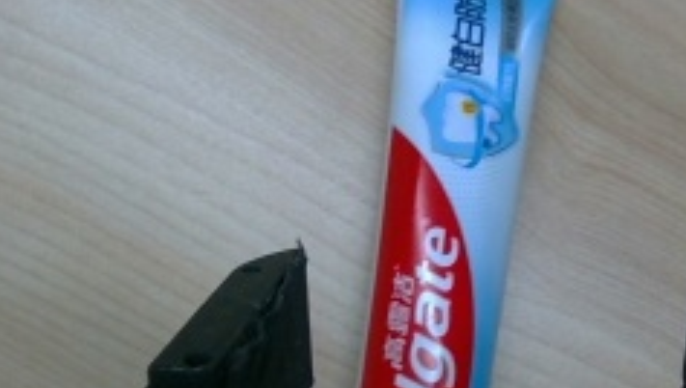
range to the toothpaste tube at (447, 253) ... 17.1 centimeters.
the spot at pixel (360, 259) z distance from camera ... 20.2 centimeters.
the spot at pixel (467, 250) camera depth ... 17.2 centimeters.
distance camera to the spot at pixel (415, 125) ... 18.6 centimeters.
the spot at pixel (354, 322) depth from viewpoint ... 19.8 centimeters.
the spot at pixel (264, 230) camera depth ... 20.4 centimeters.
